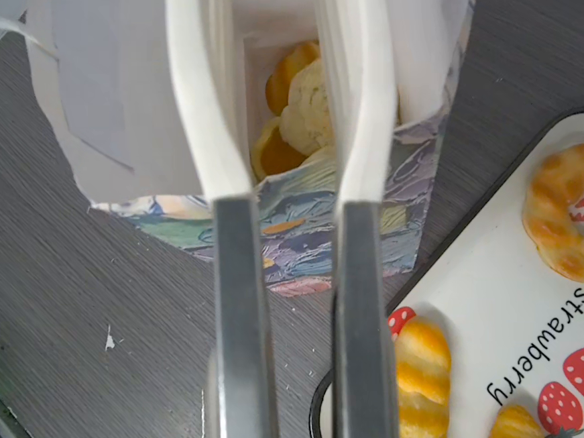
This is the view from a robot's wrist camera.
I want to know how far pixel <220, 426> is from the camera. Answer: around 2.6 inches
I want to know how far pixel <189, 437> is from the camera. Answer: around 15.2 inches
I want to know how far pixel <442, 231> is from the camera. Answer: around 14.8 inches
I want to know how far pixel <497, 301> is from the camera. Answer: around 13.9 inches
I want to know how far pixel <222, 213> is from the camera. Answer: around 2.9 inches
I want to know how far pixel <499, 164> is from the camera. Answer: around 14.9 inches
